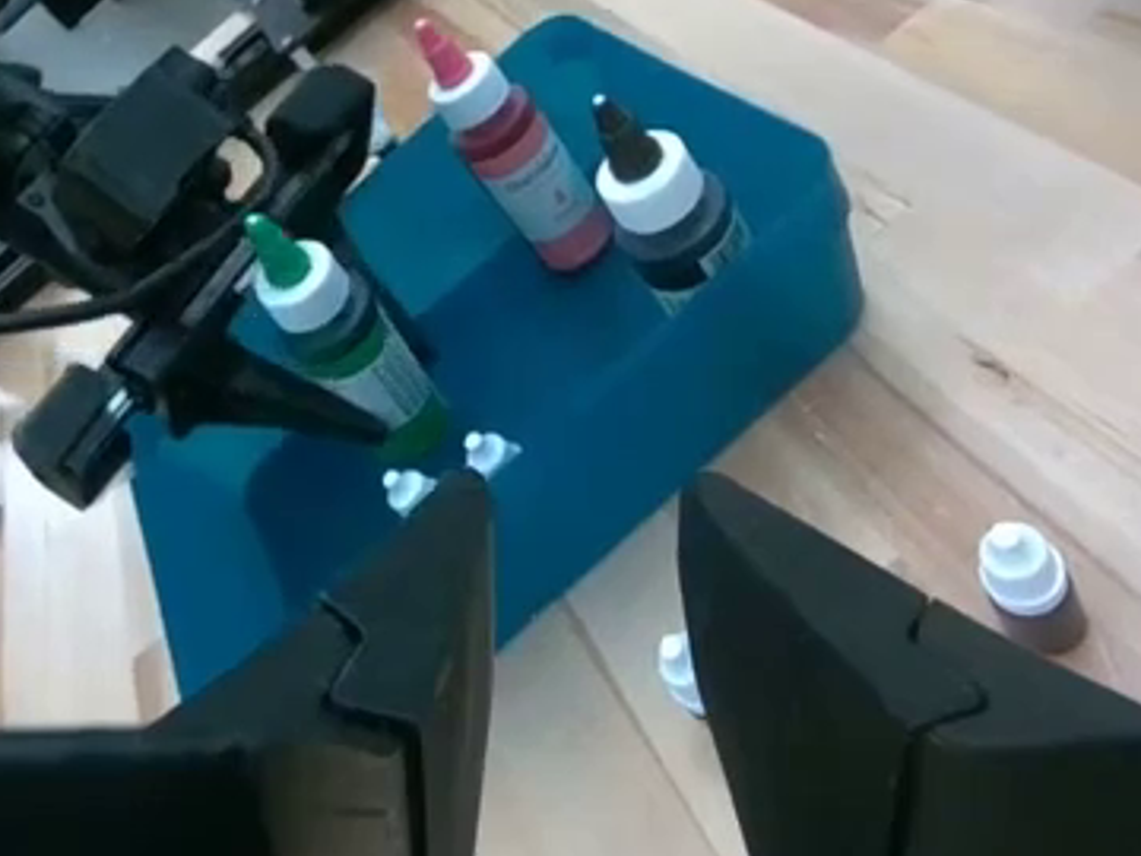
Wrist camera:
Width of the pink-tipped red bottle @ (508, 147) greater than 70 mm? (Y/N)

N

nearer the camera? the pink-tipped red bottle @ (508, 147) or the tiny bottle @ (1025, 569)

The tiny bottle

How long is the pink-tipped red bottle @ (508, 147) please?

116 mm

